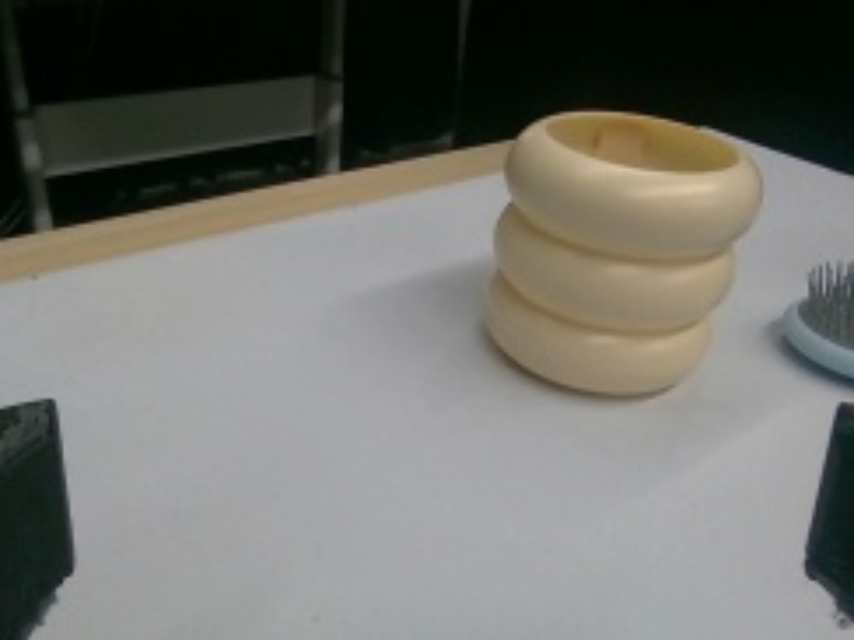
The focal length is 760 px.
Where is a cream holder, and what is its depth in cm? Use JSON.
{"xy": [635, 190], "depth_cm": 27.7}
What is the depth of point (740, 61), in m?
1.300
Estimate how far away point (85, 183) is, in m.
1.888
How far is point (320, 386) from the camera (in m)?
0.324
